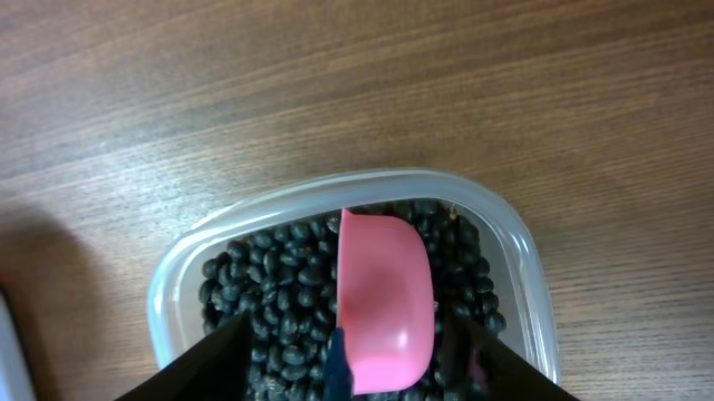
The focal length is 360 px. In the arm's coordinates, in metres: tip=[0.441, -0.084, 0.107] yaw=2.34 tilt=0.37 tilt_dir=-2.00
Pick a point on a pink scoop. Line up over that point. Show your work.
Pink scoop: pixel (385, 294)
Where the gripper would land: (364, 295)
Gap right in the image ~ 0.008 m
Gap up in the image ~ -0.001 m
Image right, in the arm's axes = (cos(yaw), sin(yaw)) = (cos(2.34), sin(2.34)) = (-0.696, 0.718)
Image up, in the arm's axes = (-sin(yaw), cos(yaw)) = (-0.718, -0.696)
Move = gap right * image right + gap up * image up = 0.008 * (-0.696, 0.718) + (-0.001) * (-0.718, -0.696) = (-0.005, 0.006) m
New position = tip + move = (0.441, -0.084) + (-0.005, 0.006) = (0.436, -0.078) m
Length of the move = sqrt((-0.005)**2 + 0.006**2) = 0.008 m
Lined up to begin with (within 0.02 m)? 0.008 < 0.02, so yes
